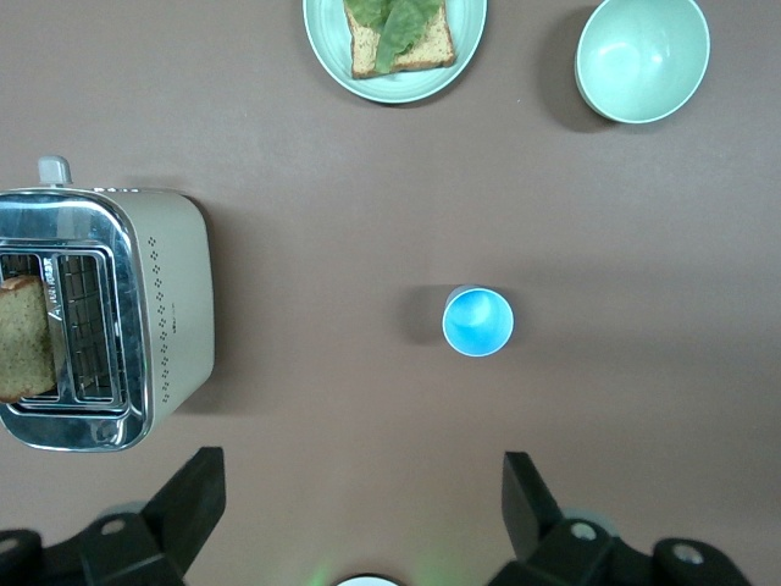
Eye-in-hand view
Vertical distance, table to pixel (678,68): 0.033 m
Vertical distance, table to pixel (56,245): 0.183 m
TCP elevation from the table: 0.439 m
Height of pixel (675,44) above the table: 0.031 m
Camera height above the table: 0.587 m
